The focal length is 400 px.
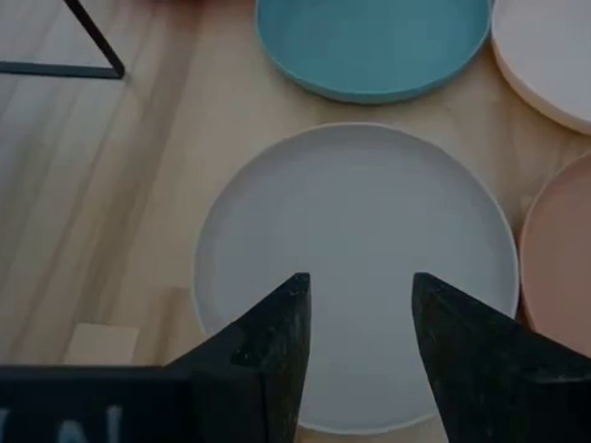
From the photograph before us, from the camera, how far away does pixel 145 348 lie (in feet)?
0.78

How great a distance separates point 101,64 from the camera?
1.141 feet

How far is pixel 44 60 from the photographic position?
1.177 feet

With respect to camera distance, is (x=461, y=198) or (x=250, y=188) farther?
(x=250, y=188)

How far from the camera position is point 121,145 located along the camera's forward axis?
0.31 metres

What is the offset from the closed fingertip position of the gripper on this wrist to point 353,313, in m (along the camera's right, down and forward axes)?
(0.014, 0.033, 0.121)

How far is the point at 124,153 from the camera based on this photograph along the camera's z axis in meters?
0.30

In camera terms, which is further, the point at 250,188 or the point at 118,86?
the point at 118,86

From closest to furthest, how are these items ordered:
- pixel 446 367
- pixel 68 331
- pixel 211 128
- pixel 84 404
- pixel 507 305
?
pixel 84 404 < pixel 446 367 < pixel 507 305 < pixel 68 331 < pixel 211 128

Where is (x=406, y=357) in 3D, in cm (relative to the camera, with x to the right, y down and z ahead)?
(6.2, 7.5, 21.4)

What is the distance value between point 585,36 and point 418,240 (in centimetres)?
23.1

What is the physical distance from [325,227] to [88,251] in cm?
15.5

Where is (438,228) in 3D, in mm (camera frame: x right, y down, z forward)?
(90, 4, 244)

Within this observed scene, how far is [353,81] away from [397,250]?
14.1 cm

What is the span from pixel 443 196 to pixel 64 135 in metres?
0.28

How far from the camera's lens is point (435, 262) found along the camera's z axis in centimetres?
23.5

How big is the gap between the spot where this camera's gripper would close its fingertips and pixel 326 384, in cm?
12.6

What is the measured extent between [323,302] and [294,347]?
0.16m

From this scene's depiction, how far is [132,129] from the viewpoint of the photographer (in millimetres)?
312

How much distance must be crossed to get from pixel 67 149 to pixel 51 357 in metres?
0.15

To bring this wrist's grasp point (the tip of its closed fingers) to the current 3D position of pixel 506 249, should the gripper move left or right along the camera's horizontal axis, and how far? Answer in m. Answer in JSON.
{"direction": "right", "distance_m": 0.102}

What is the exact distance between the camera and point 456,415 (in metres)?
0.08

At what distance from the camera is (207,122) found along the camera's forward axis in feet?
1.00

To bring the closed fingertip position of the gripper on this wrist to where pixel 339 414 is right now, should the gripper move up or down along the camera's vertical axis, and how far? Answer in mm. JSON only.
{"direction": "down", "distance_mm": 81}

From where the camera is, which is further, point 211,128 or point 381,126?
point 211,128

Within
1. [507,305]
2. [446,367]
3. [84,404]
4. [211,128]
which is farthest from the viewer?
[211,128]

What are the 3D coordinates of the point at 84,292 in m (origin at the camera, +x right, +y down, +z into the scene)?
(-0.130, 0.044, 0.259)
